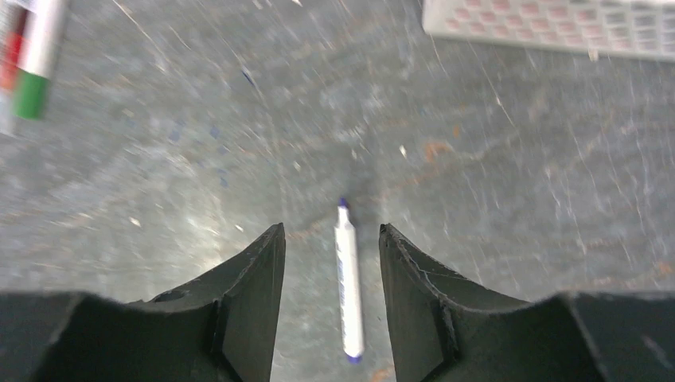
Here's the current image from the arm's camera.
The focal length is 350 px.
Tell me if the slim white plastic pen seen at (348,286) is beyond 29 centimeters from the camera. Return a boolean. False
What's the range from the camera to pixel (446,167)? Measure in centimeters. Depth: 23 centimeters.
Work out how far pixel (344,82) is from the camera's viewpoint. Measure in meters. Roughly 0.23 meters from the viewpoint.
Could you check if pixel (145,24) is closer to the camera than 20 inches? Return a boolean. True
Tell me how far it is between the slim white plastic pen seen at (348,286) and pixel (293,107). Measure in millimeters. About 125 millimeters apart.
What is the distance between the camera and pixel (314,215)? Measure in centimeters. Maybe 24 centimeters.
